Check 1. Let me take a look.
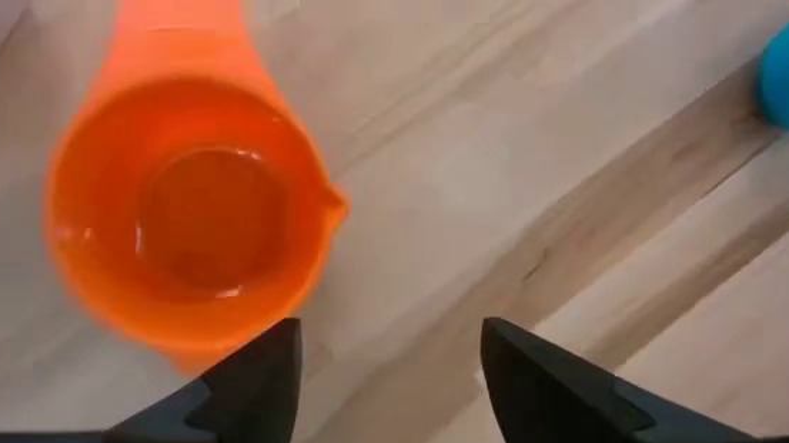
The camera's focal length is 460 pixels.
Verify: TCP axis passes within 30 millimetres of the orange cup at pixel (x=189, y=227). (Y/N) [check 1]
N
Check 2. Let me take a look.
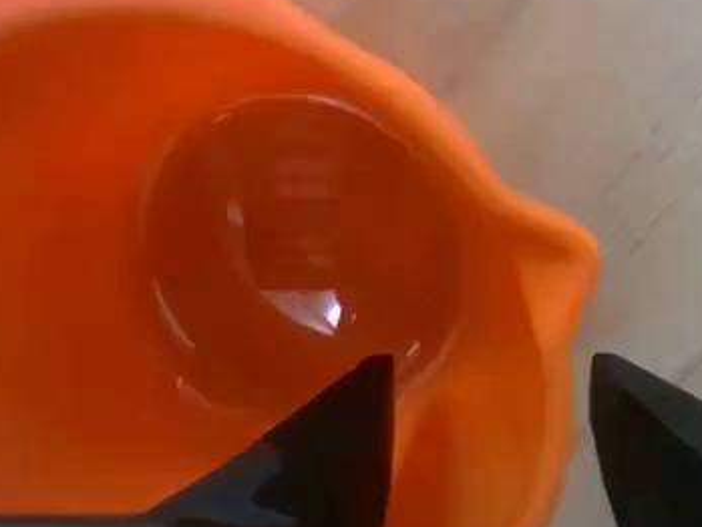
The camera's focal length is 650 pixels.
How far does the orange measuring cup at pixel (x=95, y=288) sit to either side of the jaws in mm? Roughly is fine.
left: 68 millimetres
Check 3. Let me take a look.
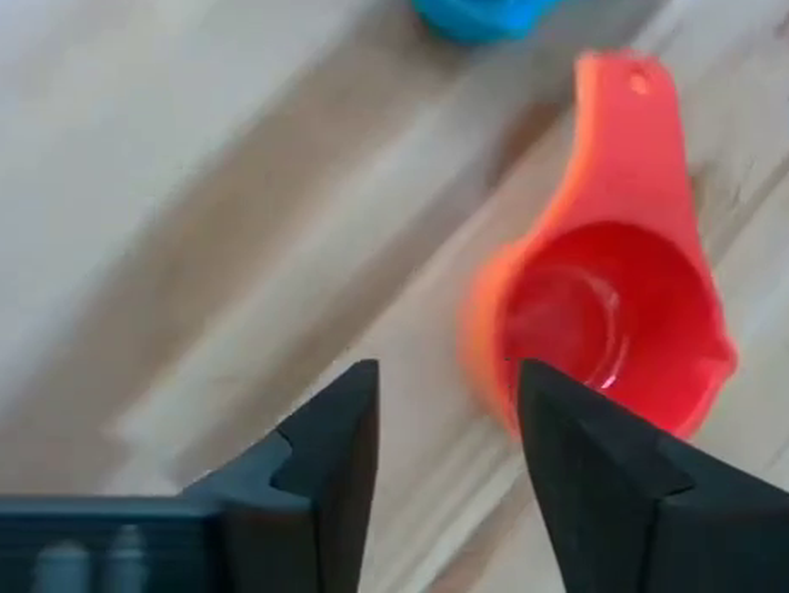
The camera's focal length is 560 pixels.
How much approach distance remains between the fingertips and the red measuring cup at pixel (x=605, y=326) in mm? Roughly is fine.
103 millimetres
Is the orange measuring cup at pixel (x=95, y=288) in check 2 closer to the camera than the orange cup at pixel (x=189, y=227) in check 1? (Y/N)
Y
